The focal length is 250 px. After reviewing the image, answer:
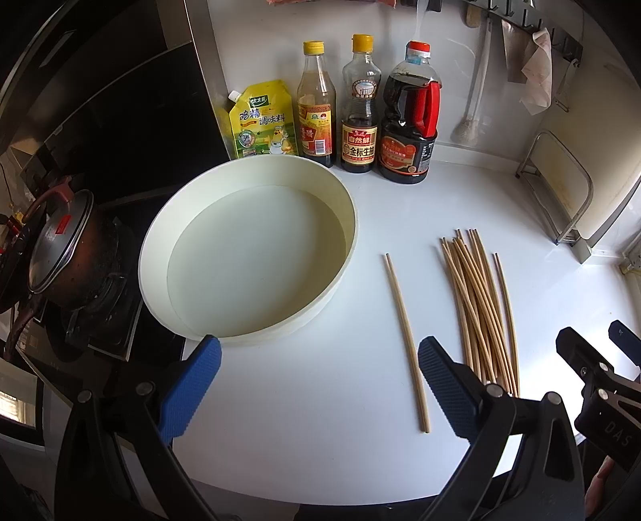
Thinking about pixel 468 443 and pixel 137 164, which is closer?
pixel 468 443

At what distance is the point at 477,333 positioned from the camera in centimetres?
26.1

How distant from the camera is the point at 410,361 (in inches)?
10.23

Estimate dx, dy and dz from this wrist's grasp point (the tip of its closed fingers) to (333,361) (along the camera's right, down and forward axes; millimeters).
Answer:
(16, 71, 136)

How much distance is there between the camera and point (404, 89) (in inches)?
10.93

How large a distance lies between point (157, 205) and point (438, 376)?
0.570 m

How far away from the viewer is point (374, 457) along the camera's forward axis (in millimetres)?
204

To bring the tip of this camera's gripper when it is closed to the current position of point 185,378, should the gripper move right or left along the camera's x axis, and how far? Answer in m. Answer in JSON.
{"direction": "left", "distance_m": 0.048}

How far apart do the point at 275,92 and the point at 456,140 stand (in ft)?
1.266

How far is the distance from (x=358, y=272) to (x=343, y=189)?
11.1 centimetres

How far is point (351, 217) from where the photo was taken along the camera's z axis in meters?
0.289

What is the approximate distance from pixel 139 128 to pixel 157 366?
16.94 inches

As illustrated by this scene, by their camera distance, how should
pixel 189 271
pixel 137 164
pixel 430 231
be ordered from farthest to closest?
pixel 137 164 > pixel 430 231 > pixel 189 271

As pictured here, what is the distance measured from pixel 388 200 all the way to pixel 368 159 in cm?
8.8

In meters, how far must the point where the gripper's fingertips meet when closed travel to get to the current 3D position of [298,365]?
0.158

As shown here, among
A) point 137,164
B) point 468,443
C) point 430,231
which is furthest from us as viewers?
point 137,164

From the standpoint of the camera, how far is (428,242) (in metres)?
0.348

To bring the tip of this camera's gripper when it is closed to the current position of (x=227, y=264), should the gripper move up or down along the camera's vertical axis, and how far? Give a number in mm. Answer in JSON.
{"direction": "up", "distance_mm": 40}

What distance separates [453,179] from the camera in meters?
0.427

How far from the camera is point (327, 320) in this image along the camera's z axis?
294mm

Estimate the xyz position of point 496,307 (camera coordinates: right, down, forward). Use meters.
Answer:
(0.250, 0.055, 0.281)

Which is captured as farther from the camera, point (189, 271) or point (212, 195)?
point (212, 195)

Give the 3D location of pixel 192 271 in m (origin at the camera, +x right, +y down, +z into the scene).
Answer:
(-0.178, 0.005, 0.313)

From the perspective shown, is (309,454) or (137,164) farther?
(137,164)

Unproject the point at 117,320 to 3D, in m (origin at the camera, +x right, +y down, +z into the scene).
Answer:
(-0.335, 0.086, 0.298)

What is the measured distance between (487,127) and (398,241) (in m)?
0.359

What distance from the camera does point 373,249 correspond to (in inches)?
13.59
